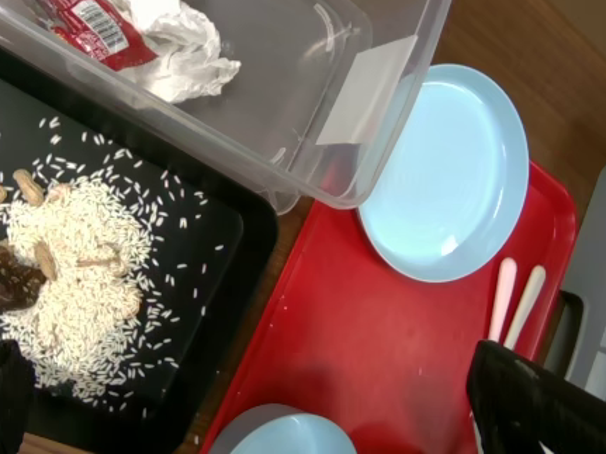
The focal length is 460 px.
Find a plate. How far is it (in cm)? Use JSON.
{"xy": [442, 207], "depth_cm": 41.3}
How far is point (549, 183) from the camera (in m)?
0.461
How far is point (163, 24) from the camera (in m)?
0.268
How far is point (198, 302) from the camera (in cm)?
33.2
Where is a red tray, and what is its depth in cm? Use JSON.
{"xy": [360, 349], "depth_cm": 38.7}
